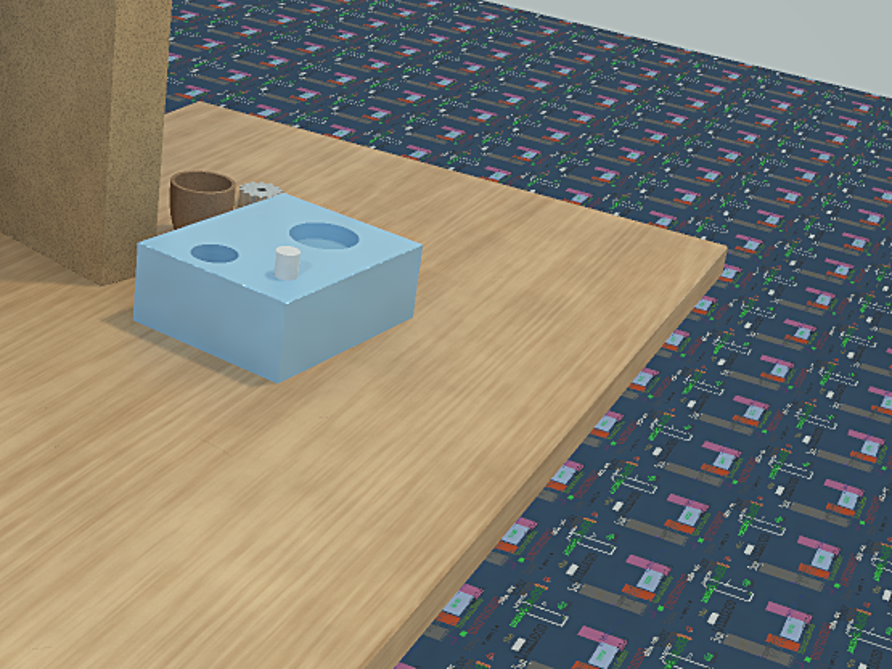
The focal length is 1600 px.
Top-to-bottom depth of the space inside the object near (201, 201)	0.045 metres
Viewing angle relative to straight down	65 degrees
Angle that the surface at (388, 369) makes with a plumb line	90 degrees
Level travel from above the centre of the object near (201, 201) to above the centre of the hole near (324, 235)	0.147 metres
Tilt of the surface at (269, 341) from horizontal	90 degrees
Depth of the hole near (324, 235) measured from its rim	0.013 metres
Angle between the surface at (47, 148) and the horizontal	90 degrees
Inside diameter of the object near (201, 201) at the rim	0.045 metres
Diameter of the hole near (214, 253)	0.033 metres
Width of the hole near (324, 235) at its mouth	0.051 metres
